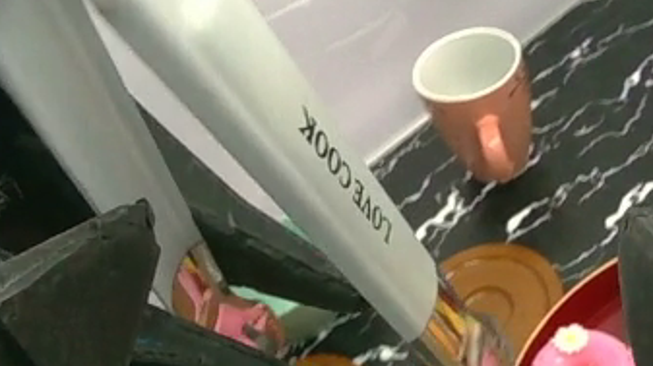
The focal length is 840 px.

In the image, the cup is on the right.
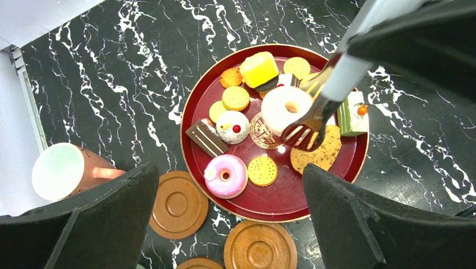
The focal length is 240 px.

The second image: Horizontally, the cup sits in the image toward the left.
